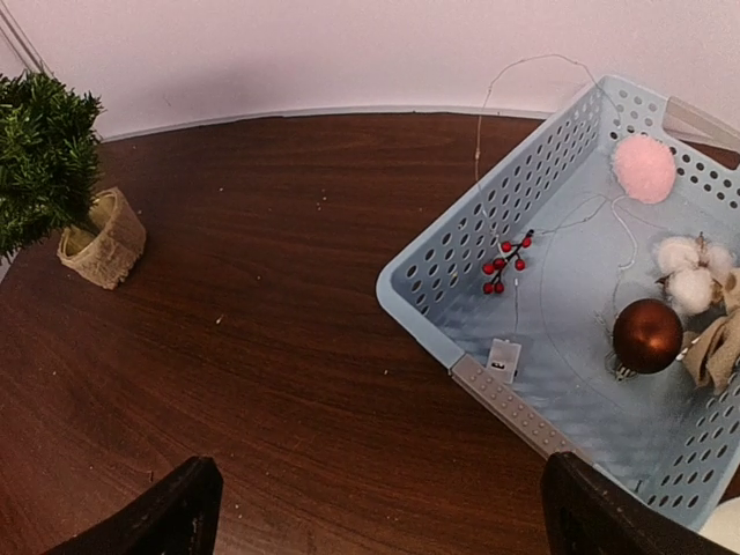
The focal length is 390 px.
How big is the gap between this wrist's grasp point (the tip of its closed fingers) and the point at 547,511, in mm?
51

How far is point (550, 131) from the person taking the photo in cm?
25.4

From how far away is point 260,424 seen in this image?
10.55 inches

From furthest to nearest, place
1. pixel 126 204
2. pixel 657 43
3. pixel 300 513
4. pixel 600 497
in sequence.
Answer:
pixel 126 204
pixel 657 43
pixel 300 513
pixel 600 497

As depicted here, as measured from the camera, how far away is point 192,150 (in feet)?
1.65

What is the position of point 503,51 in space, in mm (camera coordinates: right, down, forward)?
(136, -237, 356)

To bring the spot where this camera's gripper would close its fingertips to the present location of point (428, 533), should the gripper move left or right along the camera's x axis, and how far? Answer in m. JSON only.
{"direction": "right", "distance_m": 0.031}

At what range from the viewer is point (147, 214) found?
44.8cm

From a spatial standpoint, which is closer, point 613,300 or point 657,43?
point 613,300

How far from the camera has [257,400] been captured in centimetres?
27.9

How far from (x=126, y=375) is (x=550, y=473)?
0.37 metres

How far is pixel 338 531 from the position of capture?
0.709 ft

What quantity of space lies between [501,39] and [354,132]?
0.19 metres

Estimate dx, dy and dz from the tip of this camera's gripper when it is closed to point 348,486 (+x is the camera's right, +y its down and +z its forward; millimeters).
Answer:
(-19, 84, 140)

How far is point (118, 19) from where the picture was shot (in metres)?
0.42

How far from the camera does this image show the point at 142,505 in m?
0.06

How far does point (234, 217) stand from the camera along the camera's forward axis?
0.40 meters

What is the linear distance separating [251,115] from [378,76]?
207mm

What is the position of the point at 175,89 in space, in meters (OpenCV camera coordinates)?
(-0.325, -0.300, 0.531)

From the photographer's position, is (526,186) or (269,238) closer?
(526,186)

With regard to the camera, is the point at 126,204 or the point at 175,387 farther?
the point at 126,204

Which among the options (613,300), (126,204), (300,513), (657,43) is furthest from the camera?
(126,204)

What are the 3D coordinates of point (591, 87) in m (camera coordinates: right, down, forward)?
(0.179, -0.155, 0.266)

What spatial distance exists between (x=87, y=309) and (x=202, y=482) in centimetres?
42.5

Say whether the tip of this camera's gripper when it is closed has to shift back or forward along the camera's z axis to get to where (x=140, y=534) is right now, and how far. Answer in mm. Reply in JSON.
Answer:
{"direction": "back", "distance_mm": 35}

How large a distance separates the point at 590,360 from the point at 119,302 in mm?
455

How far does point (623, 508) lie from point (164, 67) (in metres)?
0.69
